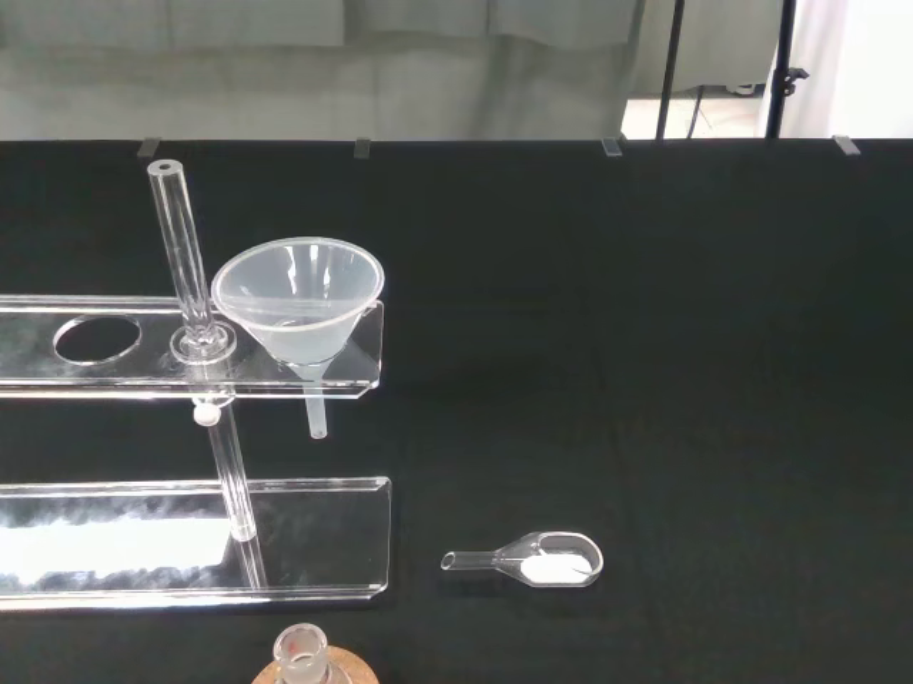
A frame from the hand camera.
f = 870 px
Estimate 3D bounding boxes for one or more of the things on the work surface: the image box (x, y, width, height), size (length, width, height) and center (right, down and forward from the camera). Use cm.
1. clear glass scoop: [441, 532, 162, 55], [10.4, 3.0, 1.8], [4.4, 14.5, 57.9] cm

